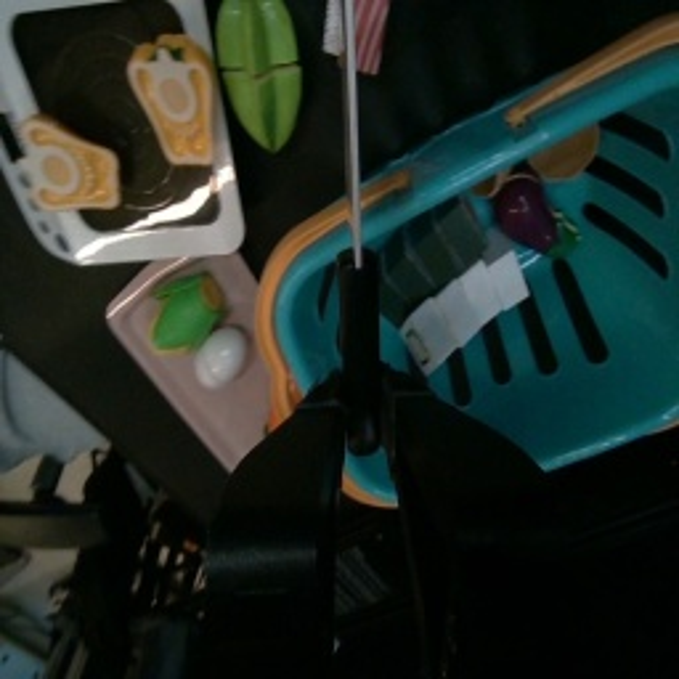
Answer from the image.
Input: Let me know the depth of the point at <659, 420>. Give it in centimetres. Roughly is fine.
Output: The depth is 26 cm.
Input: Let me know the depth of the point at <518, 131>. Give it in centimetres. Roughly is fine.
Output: The depth is 19 cm.
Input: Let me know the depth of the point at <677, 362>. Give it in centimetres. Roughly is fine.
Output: The depth is 26 cm.
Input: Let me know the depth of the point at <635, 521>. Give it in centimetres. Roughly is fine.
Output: The depth is 52 cm.
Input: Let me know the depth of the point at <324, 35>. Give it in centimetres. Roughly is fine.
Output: The depth is 27 cm.
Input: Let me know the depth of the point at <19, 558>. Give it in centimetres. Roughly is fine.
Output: The depth is 223 cm.
